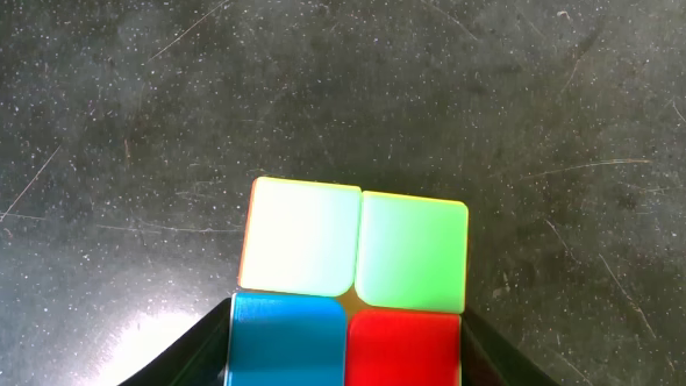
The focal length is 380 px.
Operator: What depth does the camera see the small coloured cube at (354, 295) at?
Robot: Close to 8.7cm.
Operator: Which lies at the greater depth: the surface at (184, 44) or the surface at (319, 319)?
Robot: Probably the surface at (184, 44).
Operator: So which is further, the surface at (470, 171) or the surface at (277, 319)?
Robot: The surface at (470, 171) is deeper.
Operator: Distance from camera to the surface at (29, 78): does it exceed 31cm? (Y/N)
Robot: N
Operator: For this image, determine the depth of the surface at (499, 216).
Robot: I'd estimate 14.2cm.
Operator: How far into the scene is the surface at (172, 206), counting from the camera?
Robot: That's 13.6cm.
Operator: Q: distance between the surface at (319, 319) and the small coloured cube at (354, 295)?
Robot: About 0.9cm apart.
